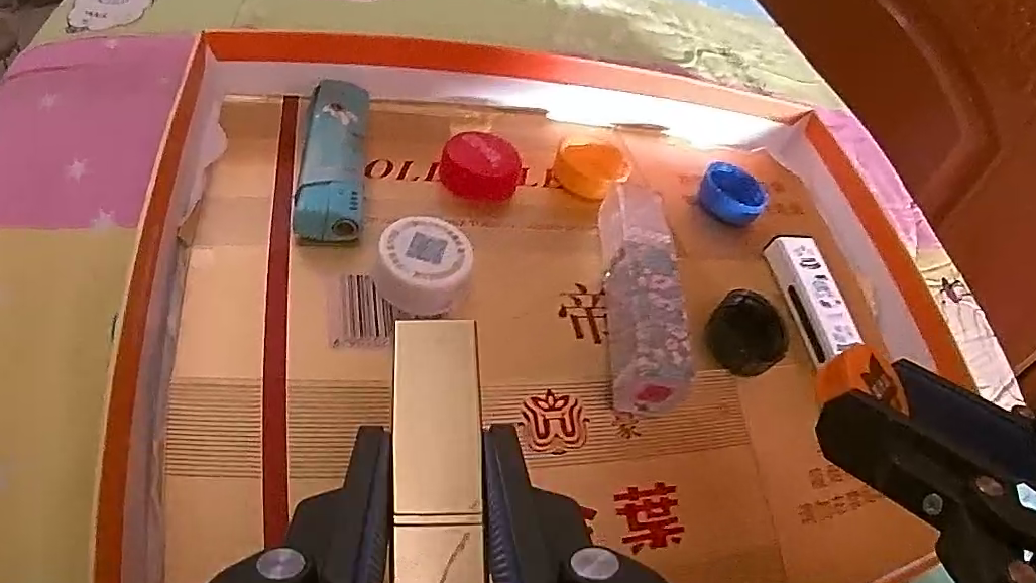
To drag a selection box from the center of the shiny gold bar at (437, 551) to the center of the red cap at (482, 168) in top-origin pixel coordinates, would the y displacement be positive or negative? negative
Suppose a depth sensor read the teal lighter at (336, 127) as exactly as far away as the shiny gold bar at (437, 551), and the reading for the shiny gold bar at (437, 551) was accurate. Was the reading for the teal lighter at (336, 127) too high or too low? too low
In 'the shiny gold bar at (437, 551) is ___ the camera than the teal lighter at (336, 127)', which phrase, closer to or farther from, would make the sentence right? closer to
